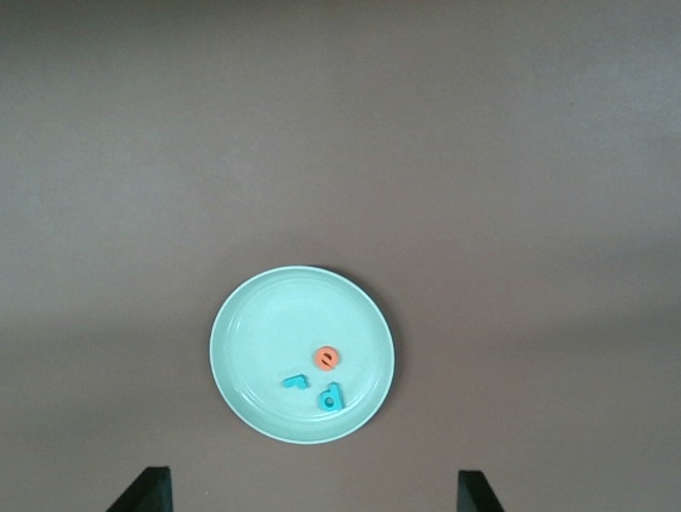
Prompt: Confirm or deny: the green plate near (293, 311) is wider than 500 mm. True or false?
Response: False.

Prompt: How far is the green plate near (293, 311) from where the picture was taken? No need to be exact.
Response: Around 53 cm.

